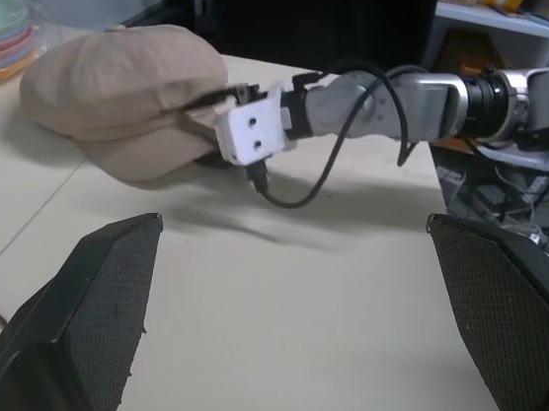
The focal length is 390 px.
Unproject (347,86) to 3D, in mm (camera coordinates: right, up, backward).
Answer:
(64, 105, -342)

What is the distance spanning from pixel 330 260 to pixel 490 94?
0.683ft

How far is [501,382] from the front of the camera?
0.074m

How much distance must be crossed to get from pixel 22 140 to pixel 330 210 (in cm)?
37.4

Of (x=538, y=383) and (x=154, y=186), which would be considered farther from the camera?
(x=154, y=186)

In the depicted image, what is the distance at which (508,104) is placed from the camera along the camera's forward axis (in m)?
0.353

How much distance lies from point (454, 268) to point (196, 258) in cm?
29.1

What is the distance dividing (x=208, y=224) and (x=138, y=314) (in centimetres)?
30.5

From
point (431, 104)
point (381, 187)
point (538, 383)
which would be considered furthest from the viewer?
point (381, 187)

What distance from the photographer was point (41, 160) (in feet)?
1.421

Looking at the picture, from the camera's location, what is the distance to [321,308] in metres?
0.336

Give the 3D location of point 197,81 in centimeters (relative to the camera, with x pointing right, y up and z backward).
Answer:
(-8.9, 14.6, -45.0)

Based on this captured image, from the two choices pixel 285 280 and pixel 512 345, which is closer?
pixel 512 345

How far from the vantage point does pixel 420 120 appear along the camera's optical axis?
345mm

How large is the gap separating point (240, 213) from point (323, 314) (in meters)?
0.135

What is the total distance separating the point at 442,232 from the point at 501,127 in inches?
12.70

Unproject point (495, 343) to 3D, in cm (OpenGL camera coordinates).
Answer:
(4.2, -2.7, -7.6)

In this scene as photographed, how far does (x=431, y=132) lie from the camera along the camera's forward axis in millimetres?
353

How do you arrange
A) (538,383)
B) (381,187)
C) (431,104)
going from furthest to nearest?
(381,187), (431,104), (538,383)

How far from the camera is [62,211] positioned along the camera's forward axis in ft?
1.252

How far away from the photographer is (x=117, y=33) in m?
0.441

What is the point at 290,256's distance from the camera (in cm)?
37.2

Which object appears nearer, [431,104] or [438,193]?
[431,104]
